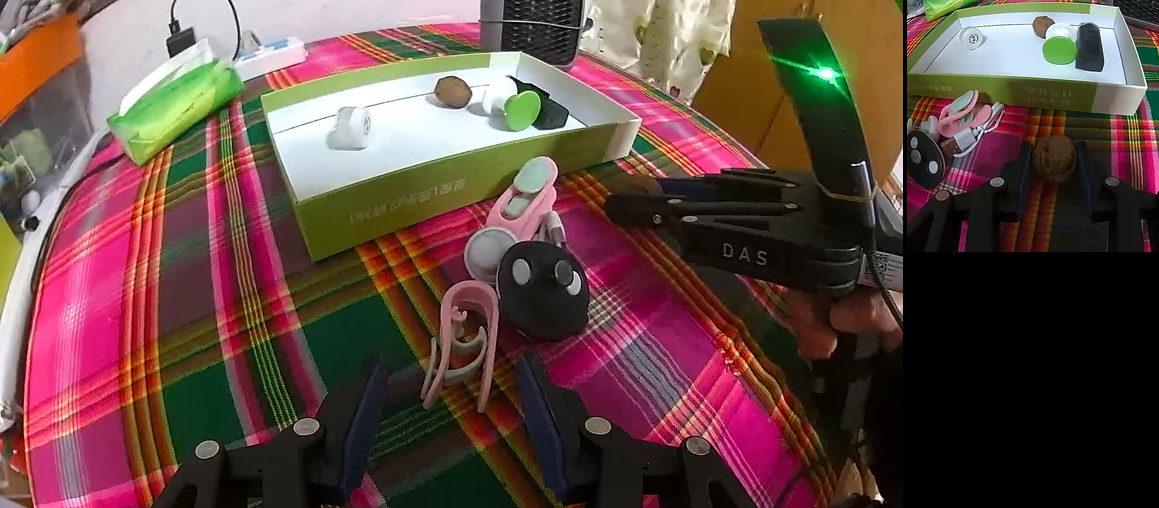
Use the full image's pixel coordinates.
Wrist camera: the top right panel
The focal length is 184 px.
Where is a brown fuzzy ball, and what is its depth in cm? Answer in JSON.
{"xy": [1054, 162], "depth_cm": 10.0}
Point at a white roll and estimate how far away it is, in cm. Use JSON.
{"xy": [972, 38], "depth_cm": 20.1}
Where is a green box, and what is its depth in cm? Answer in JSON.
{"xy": [999, 89], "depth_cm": 13.7}
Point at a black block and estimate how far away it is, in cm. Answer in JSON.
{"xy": [1089, 46], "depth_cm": 17.0}
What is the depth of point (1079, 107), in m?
0.14
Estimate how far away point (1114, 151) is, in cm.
12.6
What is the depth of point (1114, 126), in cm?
13.9
